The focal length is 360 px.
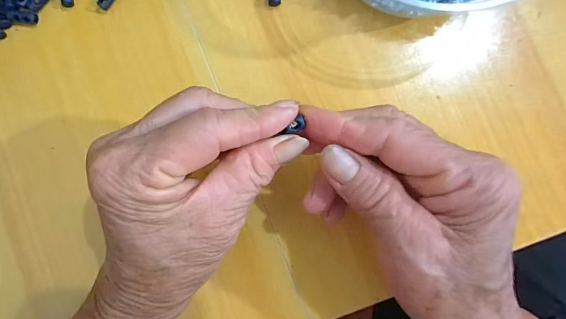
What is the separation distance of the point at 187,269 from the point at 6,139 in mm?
174

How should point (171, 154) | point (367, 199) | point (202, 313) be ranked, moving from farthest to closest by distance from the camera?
point (202, 313) → point (367, 199) → point (171, 154)

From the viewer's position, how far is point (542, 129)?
23.4cm

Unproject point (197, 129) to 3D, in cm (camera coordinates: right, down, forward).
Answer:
(-3.5, -1.2, 14.0)

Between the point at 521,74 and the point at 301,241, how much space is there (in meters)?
0.175

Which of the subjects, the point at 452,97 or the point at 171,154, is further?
the point at 452,97

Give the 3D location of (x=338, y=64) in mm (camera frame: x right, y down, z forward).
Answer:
(36, -63, 234)

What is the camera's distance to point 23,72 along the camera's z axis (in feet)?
0.750

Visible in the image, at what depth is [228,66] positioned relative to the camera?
0.231 meters

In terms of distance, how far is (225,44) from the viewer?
0.232 meters

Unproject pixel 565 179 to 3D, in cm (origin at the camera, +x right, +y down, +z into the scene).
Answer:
(17.2, 1.1, 23.4)

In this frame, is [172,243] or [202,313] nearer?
[172,243]

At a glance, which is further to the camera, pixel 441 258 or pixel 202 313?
pixel 202 313

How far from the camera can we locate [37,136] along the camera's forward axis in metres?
0.229

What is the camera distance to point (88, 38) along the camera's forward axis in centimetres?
23.2

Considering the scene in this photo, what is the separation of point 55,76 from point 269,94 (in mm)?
148

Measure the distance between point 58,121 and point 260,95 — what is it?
0.140m

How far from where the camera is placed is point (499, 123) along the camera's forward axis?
234 mm

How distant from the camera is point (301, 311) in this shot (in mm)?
229

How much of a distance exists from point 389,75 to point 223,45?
110mm

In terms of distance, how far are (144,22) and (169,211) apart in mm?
152

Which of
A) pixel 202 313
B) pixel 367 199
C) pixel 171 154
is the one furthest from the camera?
pixel 202 313

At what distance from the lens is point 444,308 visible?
0.511 ft
